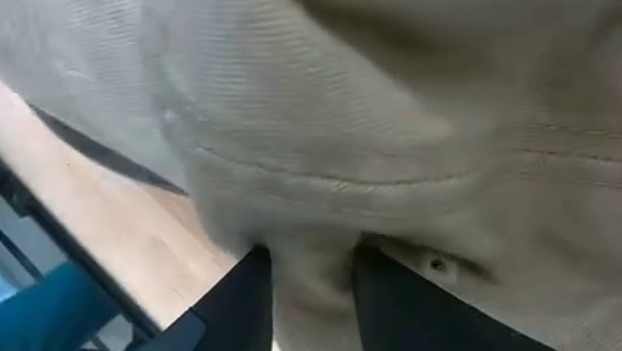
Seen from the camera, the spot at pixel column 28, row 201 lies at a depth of 28.0 centimeters.
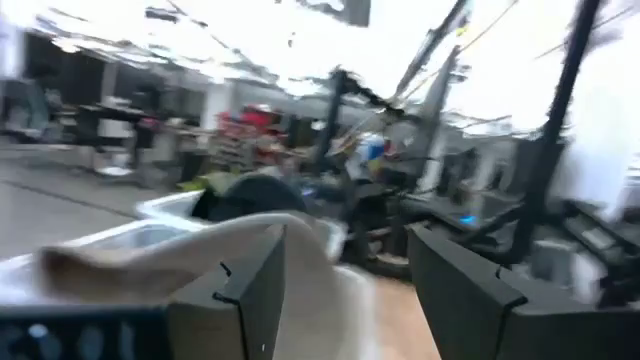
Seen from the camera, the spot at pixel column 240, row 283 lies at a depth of 6.5 centimeters.
